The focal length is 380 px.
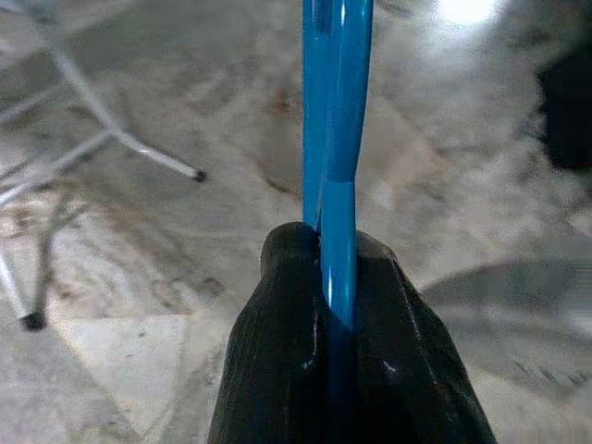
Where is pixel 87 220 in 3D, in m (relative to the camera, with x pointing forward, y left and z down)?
(0.896, 0.508, 0.002)

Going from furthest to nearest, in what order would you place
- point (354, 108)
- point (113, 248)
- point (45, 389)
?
point (113, 248), point (45, 389), point (354, 108)

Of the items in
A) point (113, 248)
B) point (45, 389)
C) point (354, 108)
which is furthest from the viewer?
point (113, 248)

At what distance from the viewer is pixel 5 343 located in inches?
29.57

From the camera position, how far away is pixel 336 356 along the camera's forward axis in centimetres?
6.3

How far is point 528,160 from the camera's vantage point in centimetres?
110.1

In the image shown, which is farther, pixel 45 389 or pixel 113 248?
pixel 113 248

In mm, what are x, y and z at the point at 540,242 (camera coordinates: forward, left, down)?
(956, -609, 59)

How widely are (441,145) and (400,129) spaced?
0.129 m

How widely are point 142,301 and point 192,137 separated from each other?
46.4 centimetres

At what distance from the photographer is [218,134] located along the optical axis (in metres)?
1.051

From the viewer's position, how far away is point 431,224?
3.139 feet

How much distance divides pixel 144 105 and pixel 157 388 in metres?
0.767

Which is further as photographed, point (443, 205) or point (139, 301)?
point (443, 205)

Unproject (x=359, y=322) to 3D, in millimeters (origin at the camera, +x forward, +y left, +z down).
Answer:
(62, -10, 17)

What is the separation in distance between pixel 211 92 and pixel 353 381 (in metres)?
1.183

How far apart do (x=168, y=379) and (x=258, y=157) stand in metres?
0.575

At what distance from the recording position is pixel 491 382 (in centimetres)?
77.9

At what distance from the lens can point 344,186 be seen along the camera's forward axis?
0.233ft

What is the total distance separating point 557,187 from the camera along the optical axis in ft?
3.466

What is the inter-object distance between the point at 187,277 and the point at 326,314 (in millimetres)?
832

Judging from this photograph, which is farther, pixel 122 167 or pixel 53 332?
pixel 122 167

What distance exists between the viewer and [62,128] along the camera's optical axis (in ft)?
3.365
